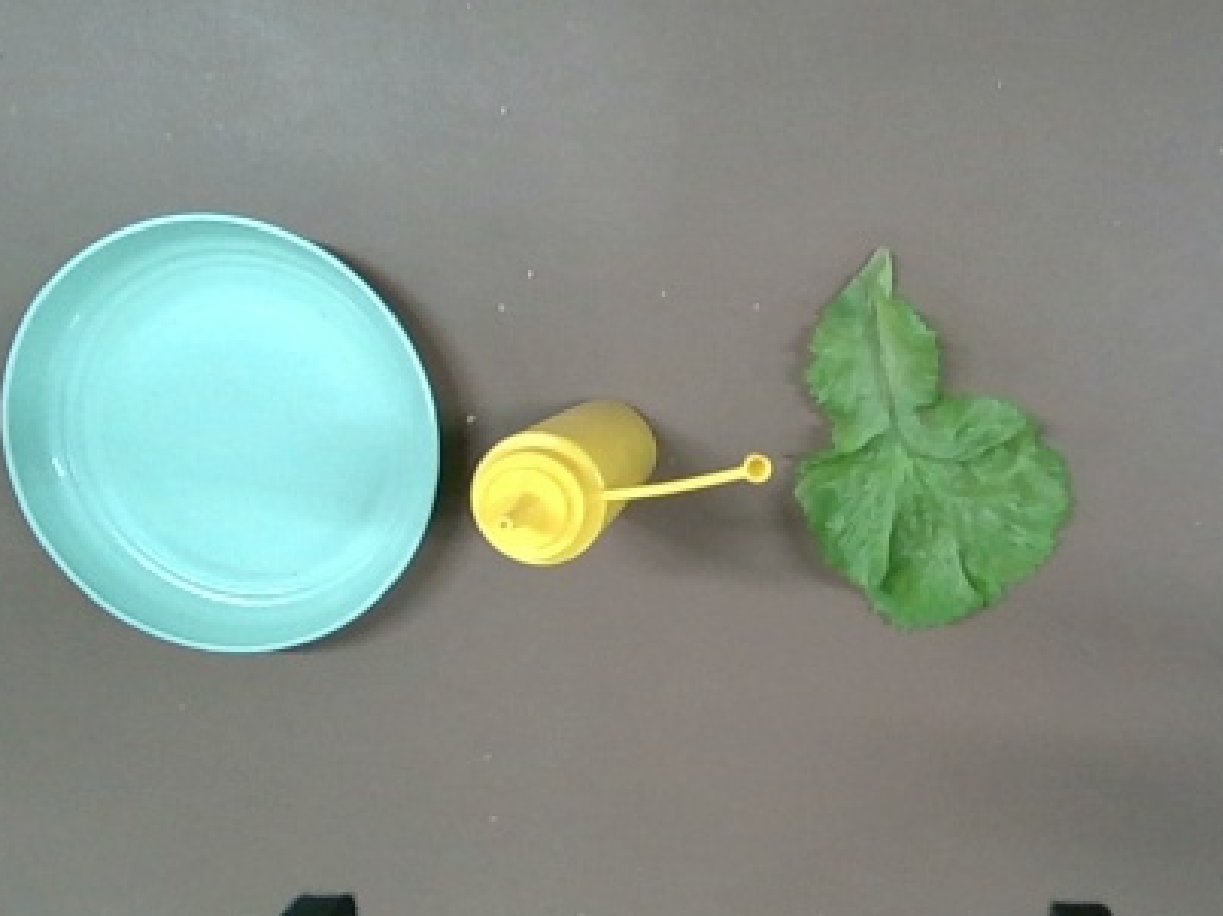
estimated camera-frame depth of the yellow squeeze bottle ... 0.40 metres.
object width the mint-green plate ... 0.19 metres.
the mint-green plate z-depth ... 0.54 metres.
